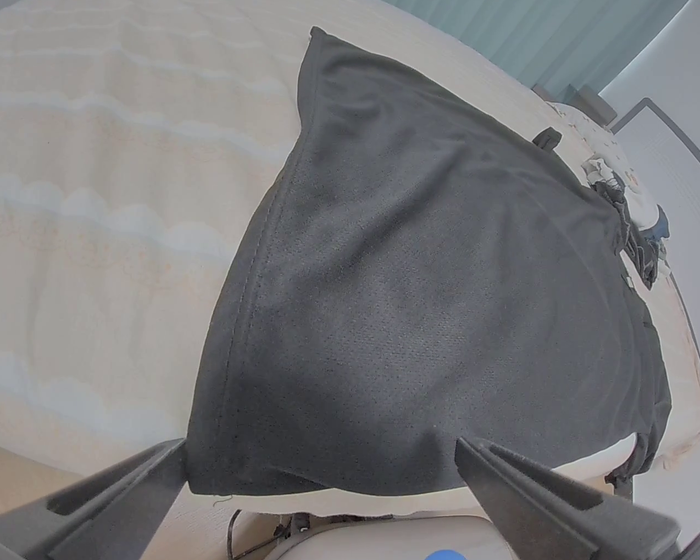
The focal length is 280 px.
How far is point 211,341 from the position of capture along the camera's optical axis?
9.1 cm

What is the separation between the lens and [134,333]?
0.277ft

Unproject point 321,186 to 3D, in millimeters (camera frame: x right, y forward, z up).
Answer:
(-14, 143, 48)

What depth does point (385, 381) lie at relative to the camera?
0.11 metres

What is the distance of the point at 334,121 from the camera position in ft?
0.60

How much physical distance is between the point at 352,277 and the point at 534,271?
16.5cm

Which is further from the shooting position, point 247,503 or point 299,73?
point 299,73

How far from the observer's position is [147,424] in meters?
0.07

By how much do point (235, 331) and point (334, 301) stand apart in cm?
4.0

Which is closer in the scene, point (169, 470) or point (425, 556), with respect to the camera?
point (169, 470)

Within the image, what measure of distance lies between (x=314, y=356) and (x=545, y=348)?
15.8 centimetres

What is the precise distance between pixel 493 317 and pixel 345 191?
108mm

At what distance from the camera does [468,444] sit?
86 mm

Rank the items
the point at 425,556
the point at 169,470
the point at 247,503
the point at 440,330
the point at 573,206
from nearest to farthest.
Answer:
the point at 169,470, the point at 247,503, the point at 440,330, the point at 425,556, the point at 573,206

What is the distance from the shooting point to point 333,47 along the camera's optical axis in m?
0.27

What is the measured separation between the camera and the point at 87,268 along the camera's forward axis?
84mm

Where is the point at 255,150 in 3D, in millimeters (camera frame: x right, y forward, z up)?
(-53, 154, 76)

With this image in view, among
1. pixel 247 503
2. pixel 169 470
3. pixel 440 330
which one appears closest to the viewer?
pixel 169 470

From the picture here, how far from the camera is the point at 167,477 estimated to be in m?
0.06

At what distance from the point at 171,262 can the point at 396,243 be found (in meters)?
0.10

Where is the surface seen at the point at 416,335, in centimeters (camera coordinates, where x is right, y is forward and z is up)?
(3.0, 12.5, -2.4)
